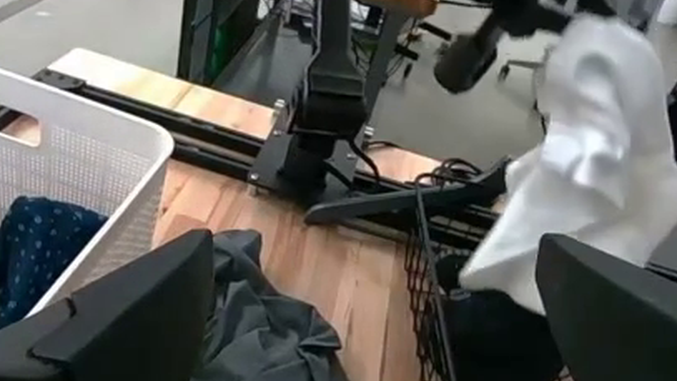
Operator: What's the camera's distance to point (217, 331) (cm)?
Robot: Its depth is about 47.7 cm.
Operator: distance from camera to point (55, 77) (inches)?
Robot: Point (55, 77) sits about 28.3 in away.
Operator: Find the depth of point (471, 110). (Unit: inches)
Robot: Looks like 119.7 in.
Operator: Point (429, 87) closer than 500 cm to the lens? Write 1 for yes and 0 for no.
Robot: 1
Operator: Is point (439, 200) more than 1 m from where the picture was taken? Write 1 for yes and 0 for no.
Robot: 0
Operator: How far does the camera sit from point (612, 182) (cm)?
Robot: It's roughly 36.3 cm from the lens.
